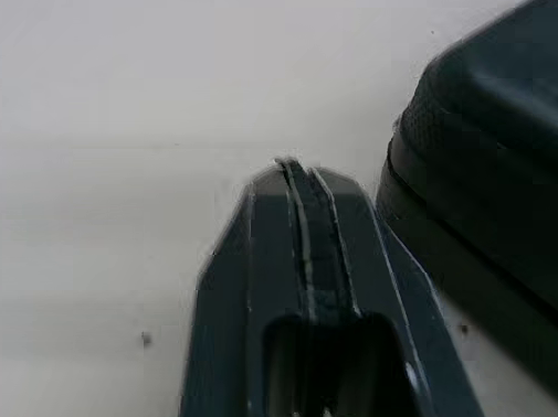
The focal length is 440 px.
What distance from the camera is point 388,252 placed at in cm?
6.3

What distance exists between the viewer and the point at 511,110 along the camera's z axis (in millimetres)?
85

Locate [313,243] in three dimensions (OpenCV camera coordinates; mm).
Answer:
(5, 5, 63)

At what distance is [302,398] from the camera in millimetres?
63

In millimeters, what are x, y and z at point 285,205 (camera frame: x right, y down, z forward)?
(1, 0, 69)

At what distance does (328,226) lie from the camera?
0.215 ft

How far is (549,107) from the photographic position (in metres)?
0.082

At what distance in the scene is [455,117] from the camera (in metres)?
0.092

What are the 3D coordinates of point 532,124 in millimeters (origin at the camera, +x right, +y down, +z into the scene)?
(49, -16, 82)

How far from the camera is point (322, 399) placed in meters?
0.064

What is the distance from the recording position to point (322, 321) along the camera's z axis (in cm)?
5.6

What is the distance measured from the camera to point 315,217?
0.067m

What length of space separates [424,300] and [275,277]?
2.1cm
